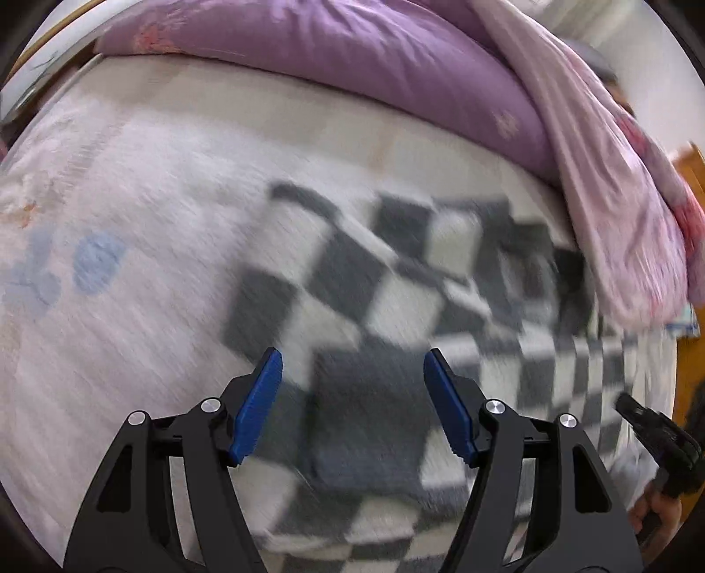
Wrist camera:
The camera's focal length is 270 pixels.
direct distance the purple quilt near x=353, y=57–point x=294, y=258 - 23.0 centimeters
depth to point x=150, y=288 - 14.6 centimeters
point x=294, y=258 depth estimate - 17.6 centimeters
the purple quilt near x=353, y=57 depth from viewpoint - 21.3 centimeters
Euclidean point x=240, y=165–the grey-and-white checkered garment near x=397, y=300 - 16.4 centimeters
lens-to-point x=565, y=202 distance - 28.9 centimeters
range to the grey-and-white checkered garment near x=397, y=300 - 18.9 centimeters
